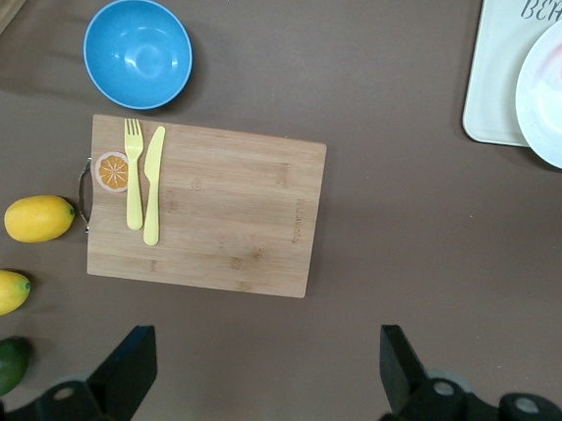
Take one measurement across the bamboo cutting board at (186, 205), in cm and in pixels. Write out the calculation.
Physical span ≈ 32.0 cm
Edges: (94, 194), (314, 221)
Apparent span = √((314 − 94)² + (221 − 194)²) = 222 px
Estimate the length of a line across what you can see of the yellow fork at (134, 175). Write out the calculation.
Physical span ≈ 15.7 cm
Edges: (134, 119), (134, 229)
Apparent span = 229 − 119 = 110 px
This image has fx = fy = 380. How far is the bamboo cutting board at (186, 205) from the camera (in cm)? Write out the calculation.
Depth = focal length × physical span / apparent span = 380 × 32.0 / 222 = 54.8 cm
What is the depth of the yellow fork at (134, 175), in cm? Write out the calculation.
Depth = focal length × physical span / apparent span = 380 × 15.7 / 110 = 54.2 cm
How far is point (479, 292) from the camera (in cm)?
60.4
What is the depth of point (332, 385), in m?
0.62
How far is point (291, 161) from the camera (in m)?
0.55
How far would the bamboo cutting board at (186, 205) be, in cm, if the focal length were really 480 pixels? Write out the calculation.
Depth = focal length × physical span / apparent span = 480 × 32.0 / 222 = 69.2 cm
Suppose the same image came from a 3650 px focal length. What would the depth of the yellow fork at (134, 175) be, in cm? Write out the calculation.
Depth = focal length × physical span / apparent span = 3650 × 15.7 / 110 = 521.0 cm
